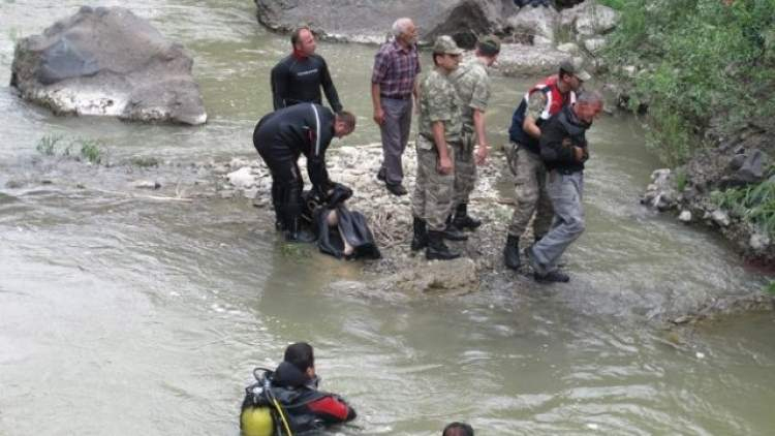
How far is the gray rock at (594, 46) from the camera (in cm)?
2962.5
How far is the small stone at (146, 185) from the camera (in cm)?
1831.2
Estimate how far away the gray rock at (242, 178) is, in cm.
1868.7
